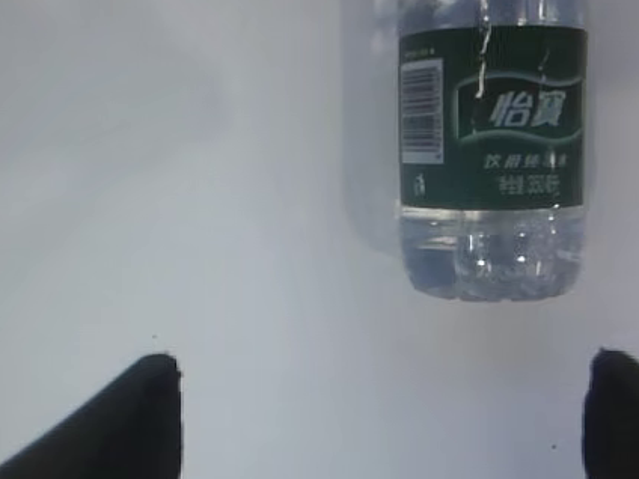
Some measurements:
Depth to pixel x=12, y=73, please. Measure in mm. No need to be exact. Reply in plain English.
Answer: About 269 millimeters.
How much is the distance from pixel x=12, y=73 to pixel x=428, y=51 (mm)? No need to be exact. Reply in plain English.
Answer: About 149 millimeters.
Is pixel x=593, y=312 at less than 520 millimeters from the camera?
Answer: yes
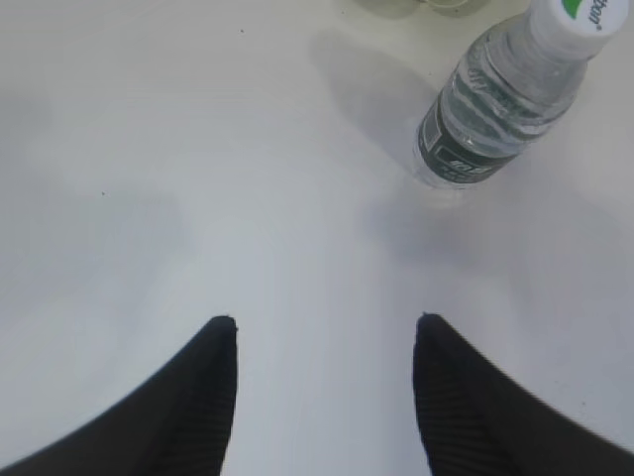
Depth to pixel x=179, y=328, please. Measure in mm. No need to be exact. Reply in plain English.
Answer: About 316 millimeters.
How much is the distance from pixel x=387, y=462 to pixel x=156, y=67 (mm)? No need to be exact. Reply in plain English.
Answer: About 309 millimeters.
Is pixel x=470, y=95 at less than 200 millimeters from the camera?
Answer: no
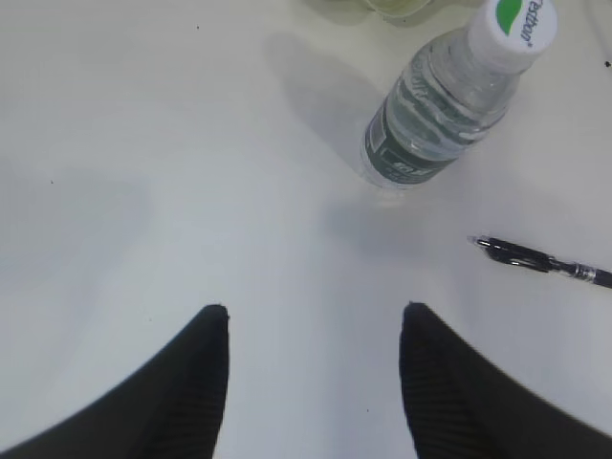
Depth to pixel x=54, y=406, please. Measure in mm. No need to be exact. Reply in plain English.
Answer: About 292 millimeters.
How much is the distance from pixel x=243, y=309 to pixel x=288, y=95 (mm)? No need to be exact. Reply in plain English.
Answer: About 162 millimeters.
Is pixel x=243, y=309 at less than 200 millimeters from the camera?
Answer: no
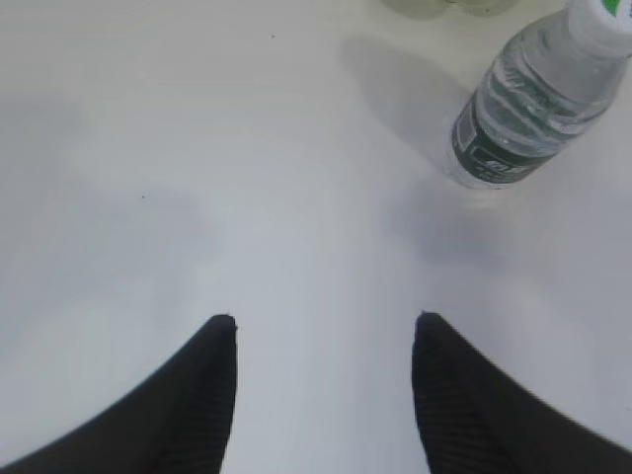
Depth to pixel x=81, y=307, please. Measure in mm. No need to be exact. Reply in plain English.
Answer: About 326 millimeters.
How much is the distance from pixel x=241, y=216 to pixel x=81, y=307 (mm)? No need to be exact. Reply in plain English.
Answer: About 121 millimeters.
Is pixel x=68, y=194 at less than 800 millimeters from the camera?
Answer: yes
